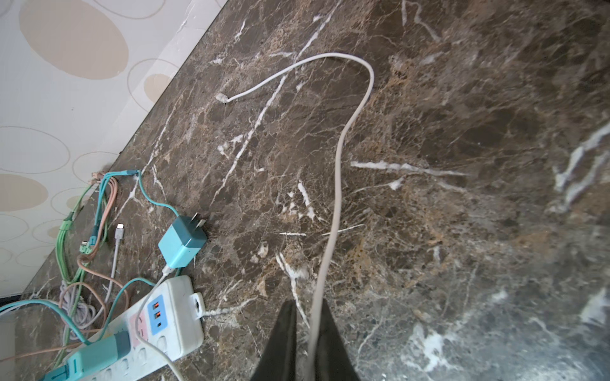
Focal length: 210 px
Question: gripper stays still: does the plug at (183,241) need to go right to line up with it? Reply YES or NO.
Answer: YES.

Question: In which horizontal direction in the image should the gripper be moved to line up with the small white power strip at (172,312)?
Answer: Left.

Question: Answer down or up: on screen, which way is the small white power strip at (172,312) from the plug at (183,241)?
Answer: Down.

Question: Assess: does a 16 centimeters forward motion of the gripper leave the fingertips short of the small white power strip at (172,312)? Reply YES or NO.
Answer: NO.

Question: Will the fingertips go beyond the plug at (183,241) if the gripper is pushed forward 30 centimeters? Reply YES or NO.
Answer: YES.

